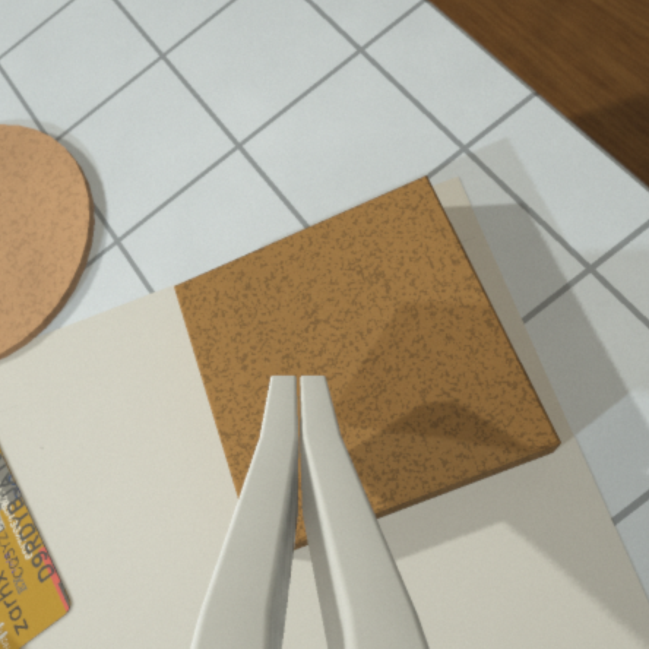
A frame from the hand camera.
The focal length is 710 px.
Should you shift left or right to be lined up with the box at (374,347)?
Right

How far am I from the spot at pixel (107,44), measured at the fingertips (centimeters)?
Around 18.0 cm

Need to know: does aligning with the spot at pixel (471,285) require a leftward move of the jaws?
Nope

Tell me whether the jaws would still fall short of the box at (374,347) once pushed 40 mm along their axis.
Nope

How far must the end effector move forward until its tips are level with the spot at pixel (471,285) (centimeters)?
Around 2.9 cm

